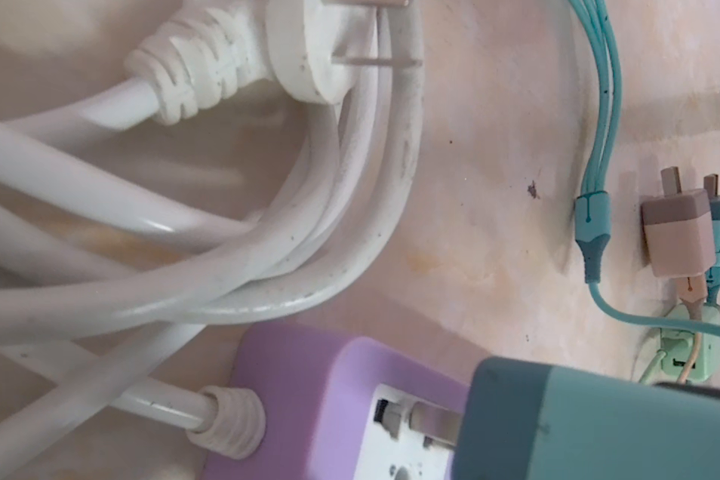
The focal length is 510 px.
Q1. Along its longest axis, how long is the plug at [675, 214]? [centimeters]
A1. Around 6.5 centimeters long.

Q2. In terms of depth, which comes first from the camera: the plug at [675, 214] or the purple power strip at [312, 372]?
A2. The purple power strip, by the look of it.

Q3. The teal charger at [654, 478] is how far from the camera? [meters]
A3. Looks like 0.072 meters.

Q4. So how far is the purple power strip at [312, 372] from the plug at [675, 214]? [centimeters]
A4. Straight line: 30.4 centimeters.

